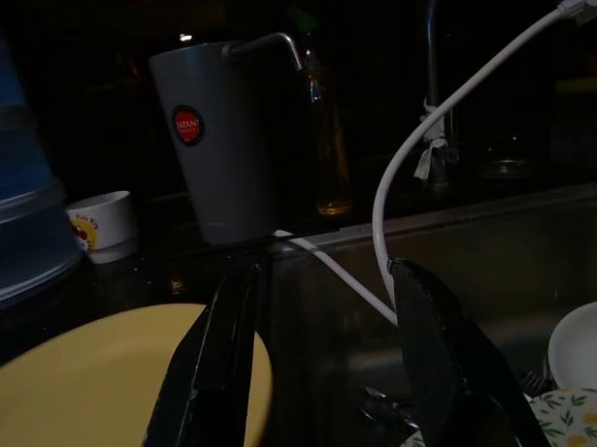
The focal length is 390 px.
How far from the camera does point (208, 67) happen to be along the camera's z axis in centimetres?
43.7

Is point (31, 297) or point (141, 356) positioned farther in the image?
point (31, 297)

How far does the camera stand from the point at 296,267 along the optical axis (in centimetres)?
51.1

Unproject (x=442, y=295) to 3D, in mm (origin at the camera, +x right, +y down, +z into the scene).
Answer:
(32, 16, 87)

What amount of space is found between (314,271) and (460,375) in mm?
451

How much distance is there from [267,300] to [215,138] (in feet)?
0.65

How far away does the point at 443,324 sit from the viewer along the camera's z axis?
3.09 inches

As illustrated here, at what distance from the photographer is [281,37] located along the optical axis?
371 mm

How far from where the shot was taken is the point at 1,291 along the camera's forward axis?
1.496ft

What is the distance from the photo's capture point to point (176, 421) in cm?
6.1

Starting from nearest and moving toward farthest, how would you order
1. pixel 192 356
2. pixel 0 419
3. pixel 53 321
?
pixel 192 356 < pixel 0 419 < pixel 53 321

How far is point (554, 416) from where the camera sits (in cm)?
42.7

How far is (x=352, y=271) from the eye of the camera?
529mm

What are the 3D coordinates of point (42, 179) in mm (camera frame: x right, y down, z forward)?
(-357, -61, 541)

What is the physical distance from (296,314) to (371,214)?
7.04 inches

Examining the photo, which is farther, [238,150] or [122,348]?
[238,150]

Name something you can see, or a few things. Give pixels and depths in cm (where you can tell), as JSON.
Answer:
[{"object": "white cable", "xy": [402, 156]}, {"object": "amber bottle", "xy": [329, 149], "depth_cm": 53.6}, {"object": "pale yellow plate", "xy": [101, 376]}, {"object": "small white cup", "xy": [103, 222], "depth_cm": 51.4}, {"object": "tall grey tumbler", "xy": [212, 144], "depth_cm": 46.6}]

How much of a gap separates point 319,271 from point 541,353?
319mm
